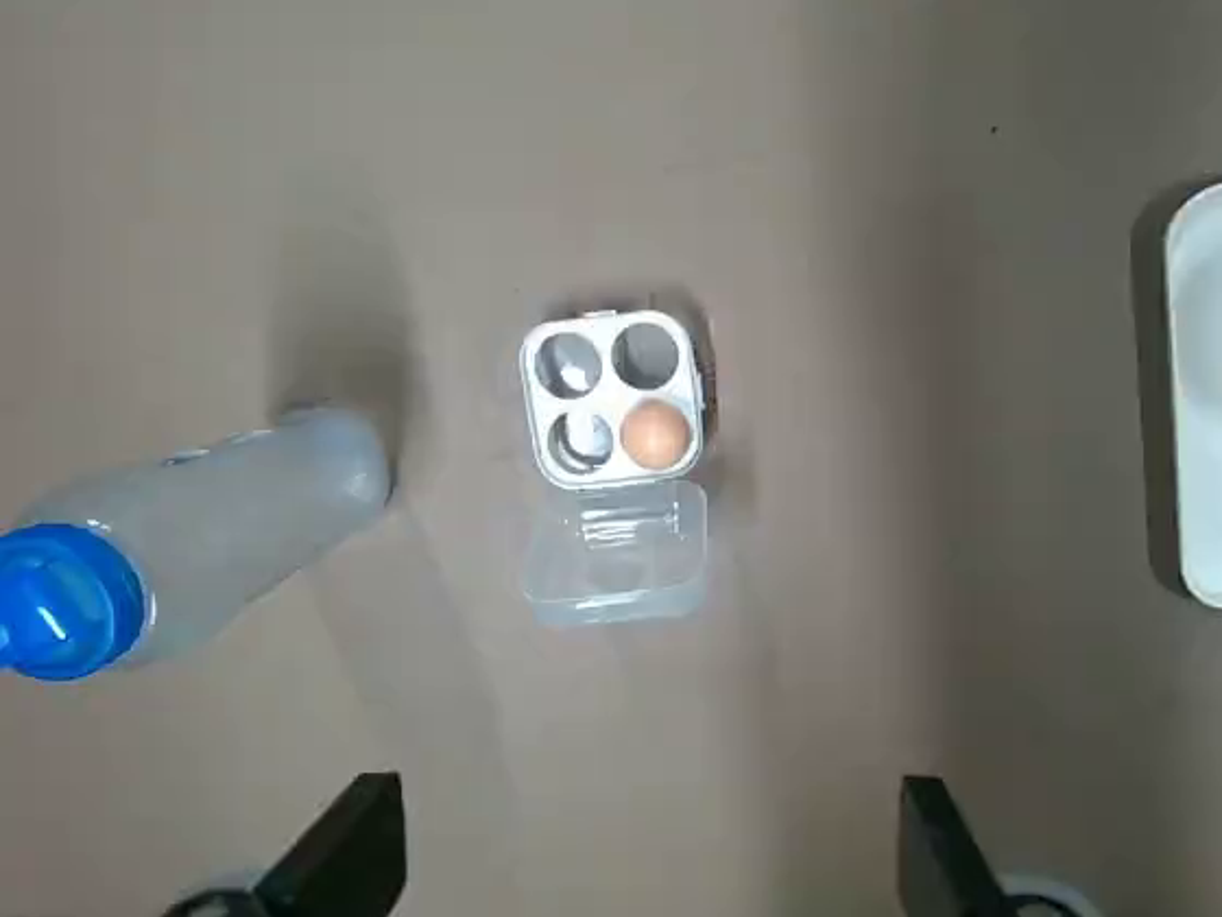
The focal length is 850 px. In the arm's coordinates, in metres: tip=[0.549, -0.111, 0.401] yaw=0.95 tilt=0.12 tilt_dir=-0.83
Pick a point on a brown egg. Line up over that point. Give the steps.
Brown egg: pixel (657, 435)
Going straight down, the gripper lands at: (714, 445)
Gap right in the image ≈ -0.031 m
Gap up in the image ≈ 0.015 m
Image right, in the arm's axes = (cos(yaw), sin(yaw)) = (cos(0.95), sin(0.95)) = (0.582, 0.813)
Image up, in the arm's axes = (-sin(yaw), cos(yaw)) = (-0.813, 0.582)
Move = gap right × image right + gap up × image up = -0.031 × (0.582, 0.813) + 0.015 × (-0.813, 0.582) = (-0.030, -0.016) m
Goal = tip + move = (0.549, -0.111) + (-0.030, -0.016) = (0.519, -0.127) m
Length of the move = √((-0.030)² + (-0.016)²) = 0.034 m
Lined up already (within 0.02 m)? 0.034 ≥ 0.02, so no
